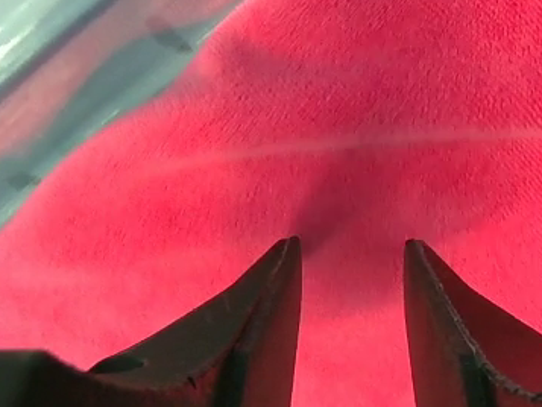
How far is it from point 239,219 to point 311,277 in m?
0.03

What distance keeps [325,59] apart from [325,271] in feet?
0.20

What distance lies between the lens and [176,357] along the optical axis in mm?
80

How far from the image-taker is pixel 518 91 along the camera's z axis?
0.460 feet

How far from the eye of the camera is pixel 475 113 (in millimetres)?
144

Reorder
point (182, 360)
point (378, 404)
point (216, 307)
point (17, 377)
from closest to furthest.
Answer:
point (17, 377)
point (182, 360)
point (216, 307)
point (378, 404)

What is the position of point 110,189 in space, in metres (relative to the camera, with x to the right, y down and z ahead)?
(-0.041, -0.004, 0.163)

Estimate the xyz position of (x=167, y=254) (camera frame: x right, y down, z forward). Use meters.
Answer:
(-0.028, 0.014, 0.171)

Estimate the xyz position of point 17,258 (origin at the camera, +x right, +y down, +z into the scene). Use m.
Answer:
(-0.069, 0.015, 0.176)

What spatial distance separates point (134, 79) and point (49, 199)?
0.133 feet

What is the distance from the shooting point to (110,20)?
0.485 ft

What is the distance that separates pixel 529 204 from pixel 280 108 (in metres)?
0.07

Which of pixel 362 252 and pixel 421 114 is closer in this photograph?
pixel 421 114

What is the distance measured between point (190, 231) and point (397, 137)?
61 millimetres

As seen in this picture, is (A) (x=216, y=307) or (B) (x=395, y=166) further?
(B) (x=395, y=166)

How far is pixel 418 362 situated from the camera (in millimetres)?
121

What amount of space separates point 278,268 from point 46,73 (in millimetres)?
79

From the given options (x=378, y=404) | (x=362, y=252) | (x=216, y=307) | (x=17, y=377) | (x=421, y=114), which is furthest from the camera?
(x=378, y=404)

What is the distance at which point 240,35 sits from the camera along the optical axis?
0.473 ft

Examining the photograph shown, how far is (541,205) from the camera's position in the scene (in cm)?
15.4

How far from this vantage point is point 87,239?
0.17m

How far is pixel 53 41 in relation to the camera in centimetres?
15.1
